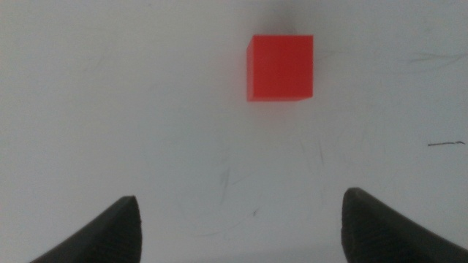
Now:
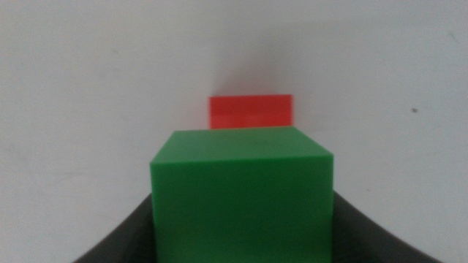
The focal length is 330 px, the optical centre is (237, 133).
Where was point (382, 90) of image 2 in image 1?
out of view
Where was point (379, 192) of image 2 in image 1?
out of view
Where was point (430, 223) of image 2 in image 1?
out of view
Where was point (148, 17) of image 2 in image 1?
out of view
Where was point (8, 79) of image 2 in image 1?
out of view
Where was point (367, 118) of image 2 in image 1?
out of view
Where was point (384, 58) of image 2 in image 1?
out of view
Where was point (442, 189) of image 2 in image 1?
out of view
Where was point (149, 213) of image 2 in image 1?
on the gripper
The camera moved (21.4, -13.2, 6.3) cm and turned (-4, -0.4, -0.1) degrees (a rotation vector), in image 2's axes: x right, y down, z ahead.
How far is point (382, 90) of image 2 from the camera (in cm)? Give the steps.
Match in image 1: out of view, so can't triangulate
Depth by eye ~ 24.9 cm
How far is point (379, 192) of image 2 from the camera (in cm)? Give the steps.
Match in image 1: out of view, so can't triangulate
Depth by eye ~ 25.6 cm
